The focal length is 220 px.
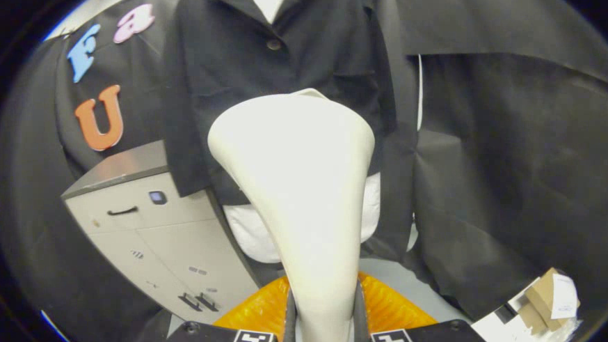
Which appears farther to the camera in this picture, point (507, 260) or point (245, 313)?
point (507, 260)

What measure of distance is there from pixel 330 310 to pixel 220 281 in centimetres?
64.9

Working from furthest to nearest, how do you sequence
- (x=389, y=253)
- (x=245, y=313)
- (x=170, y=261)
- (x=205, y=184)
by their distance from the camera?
(x=389, y=253) → (x=170, y=261) → (x=205, y=184) → (x=245, y=313)

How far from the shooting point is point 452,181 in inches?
32.09

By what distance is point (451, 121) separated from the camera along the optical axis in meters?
0.741

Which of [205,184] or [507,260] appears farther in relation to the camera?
[507,260]

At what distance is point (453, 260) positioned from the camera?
2.772ft

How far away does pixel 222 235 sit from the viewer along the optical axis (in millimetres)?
512

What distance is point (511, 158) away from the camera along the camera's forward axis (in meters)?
0.509

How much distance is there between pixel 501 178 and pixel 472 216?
0.257 metres

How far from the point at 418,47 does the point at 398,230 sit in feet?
3.625

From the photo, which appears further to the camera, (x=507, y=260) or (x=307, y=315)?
(x=507, y=260)

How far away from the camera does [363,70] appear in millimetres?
387

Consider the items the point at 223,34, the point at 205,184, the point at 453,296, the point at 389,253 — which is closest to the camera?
the point at 223,34

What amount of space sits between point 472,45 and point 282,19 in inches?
23.96

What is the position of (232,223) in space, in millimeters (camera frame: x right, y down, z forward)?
(-156, 126, 450)

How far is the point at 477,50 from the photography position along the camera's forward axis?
43.9 cm

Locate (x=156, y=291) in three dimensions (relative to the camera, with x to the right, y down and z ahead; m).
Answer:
(-0.572, 0.489, 0.569)

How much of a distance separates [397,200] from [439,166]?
1.145 feet

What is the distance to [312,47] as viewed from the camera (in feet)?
1.159

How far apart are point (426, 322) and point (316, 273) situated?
64mm

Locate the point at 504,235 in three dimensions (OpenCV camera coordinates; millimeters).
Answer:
(788, 283, 577)

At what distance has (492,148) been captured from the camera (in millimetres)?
582
